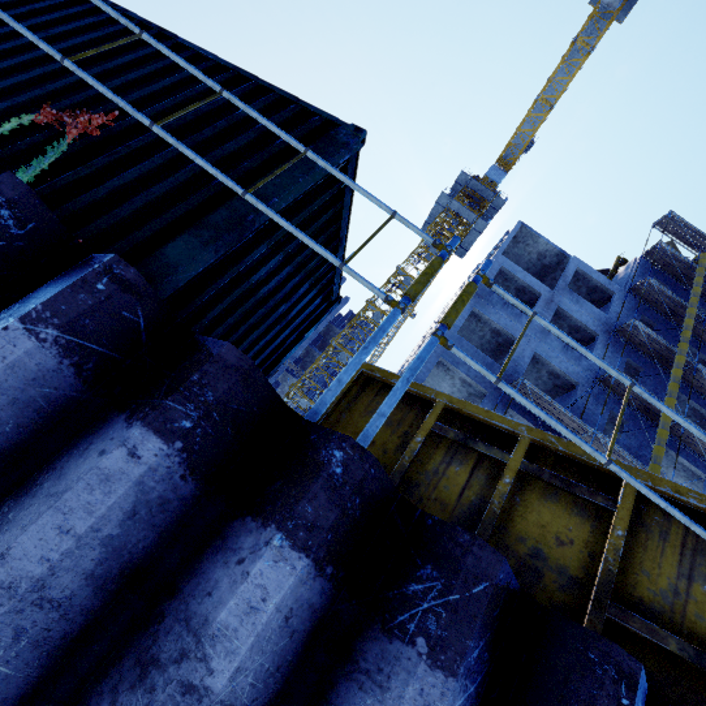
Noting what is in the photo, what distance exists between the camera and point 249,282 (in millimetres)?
3473

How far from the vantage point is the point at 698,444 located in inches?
827

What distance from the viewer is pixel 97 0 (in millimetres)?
2452

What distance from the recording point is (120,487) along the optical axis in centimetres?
114

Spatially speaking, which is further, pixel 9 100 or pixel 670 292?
pixel 670 292

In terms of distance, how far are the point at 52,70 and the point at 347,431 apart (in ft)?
13.1

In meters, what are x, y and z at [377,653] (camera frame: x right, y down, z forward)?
(0.07, 0.83, 1.18)

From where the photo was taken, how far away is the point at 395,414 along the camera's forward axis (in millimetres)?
4012

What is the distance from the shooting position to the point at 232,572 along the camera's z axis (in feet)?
3.76

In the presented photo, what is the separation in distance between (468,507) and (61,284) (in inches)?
119

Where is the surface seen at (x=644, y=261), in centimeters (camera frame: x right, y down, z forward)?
(2001, -634, 2788)

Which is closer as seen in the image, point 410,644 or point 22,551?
point 22,551

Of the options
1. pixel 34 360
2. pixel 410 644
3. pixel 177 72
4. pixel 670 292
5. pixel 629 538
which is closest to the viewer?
pixel 410 644

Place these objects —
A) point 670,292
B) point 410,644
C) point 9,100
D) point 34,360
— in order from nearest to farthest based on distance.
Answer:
point 410,644 → point 34,360 → point 9,100 → point 670,292

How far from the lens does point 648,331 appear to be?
73.6ft

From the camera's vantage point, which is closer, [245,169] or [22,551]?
[22,551]

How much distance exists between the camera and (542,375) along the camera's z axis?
78.3 feet

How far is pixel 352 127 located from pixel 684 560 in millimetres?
4098

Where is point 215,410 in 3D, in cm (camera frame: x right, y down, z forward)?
(-42, 18, 130)

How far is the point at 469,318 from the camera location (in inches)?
947

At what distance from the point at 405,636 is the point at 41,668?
2.98 feet

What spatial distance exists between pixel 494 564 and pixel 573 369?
944 inches

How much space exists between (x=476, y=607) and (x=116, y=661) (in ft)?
3.14
